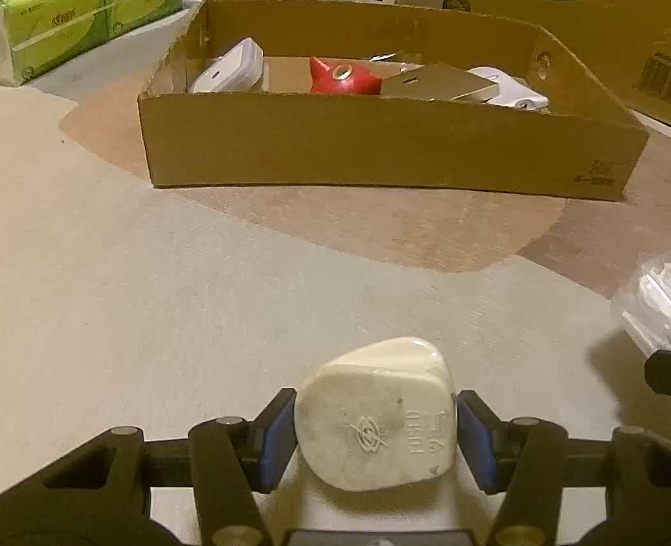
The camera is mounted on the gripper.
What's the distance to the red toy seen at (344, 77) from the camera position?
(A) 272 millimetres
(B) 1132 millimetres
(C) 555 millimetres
(A)
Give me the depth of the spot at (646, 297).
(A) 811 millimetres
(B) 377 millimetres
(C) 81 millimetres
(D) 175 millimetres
(D)
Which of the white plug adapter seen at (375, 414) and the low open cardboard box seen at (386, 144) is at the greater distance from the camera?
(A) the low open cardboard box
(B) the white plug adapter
(A)
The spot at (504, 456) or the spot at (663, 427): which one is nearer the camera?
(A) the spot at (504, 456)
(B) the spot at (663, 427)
(A)
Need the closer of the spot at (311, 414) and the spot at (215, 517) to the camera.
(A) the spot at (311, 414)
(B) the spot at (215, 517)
(B)
